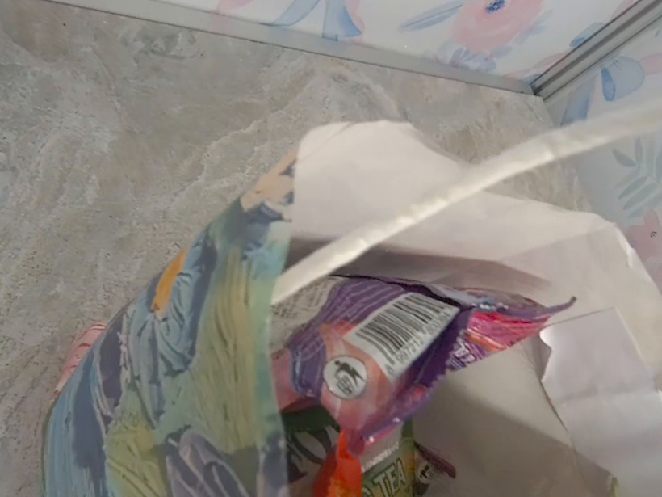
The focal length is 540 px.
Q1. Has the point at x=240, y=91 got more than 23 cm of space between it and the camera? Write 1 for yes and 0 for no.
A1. 1

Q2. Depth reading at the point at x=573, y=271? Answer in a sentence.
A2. That's 21.5 cm.

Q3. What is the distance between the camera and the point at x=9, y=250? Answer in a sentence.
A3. Its depth is about 31.6 cm.

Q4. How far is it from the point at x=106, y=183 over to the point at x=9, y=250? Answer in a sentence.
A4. The distance is about 7.7 cm.

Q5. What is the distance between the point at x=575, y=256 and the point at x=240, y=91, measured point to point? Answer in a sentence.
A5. My estimate is 34.6 cm.

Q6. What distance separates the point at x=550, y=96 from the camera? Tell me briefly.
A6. Estimated at 91.1 cm.

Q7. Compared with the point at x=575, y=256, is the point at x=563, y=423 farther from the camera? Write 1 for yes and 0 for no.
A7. 1

